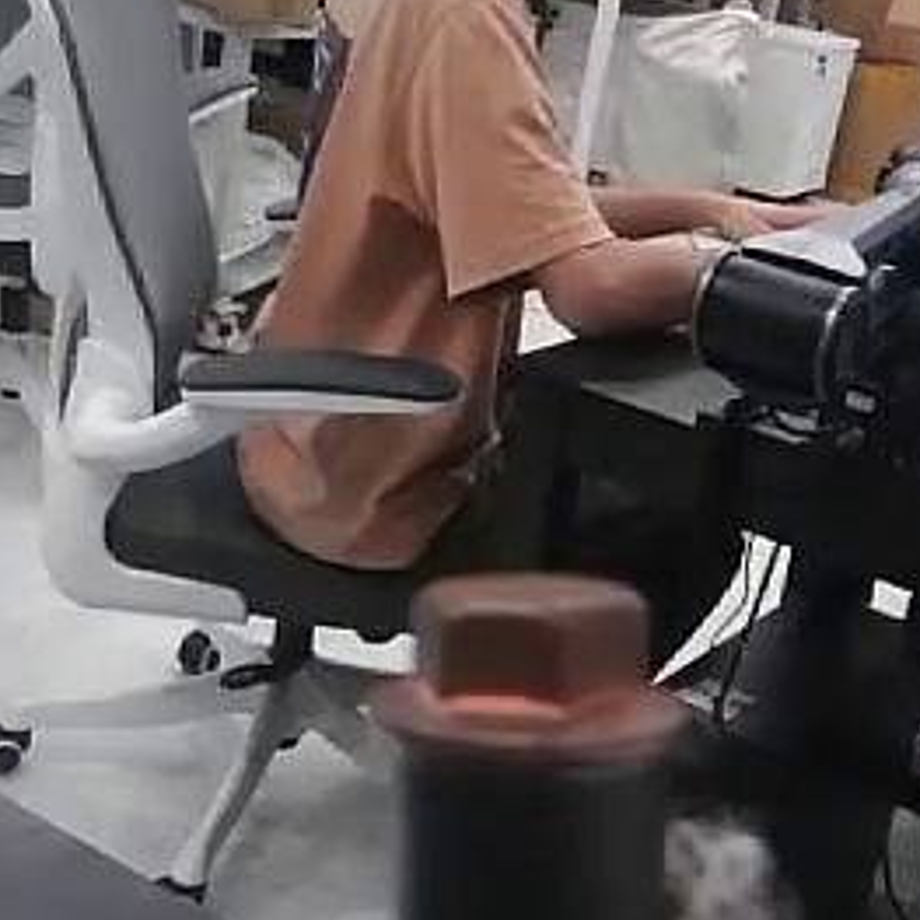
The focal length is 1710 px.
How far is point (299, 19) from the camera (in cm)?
345.7
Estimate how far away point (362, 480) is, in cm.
172.0
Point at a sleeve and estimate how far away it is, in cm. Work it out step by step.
Location: (505, 201)
Endpoints: (437, 28), (533, 272)
Size in pixels = sqrt((533 - 437)**2 + (272 - 28)**2) = 262 px
Physical size ~ 22.5 cm
Distance = focal length * physical size / size in pixels = 1710 * 22.5 / 262 = 146.9 cm
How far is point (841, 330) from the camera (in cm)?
101.8
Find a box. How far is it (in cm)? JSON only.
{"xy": [900, 12], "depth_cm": 611.4}
